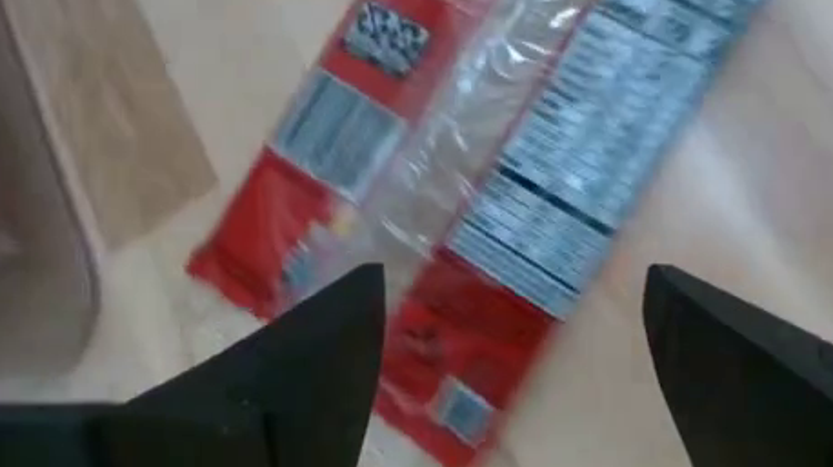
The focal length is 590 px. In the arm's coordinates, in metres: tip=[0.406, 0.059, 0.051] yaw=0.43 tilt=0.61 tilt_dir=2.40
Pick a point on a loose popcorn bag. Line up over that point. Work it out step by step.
Loose popcorn bag: pixel (484, 151)
Where the gripper would land: (551, 294)
Error right in the image ≈ -0.018 m
Error up in the image ≈ 0.040 m
Image right, in the arm's axes = (cos(yaw), sin(yaw)) = (cos(0.43), sin(0.43)) = (0.909, 0.417)
Image up, in the arm's axes = (-sin(yaw), cos(yaw)) = (-0.417, 0.909)
Move = error right × image right + error up × image up = -0.018 × (0.909, 0.417) + 0.040 × (-0.417, 0.909) = (-0.033, 0.029) m
Goal = tip + move = (0.406, 0.059) + (-0.033, 0.029) = (0.373, 0.088) m
Distance to move = √((-0.033)² + 0.029²) = 0.044 m
Already lined up (within 0.02 m)? 0.044 ≥ 0.02, so no
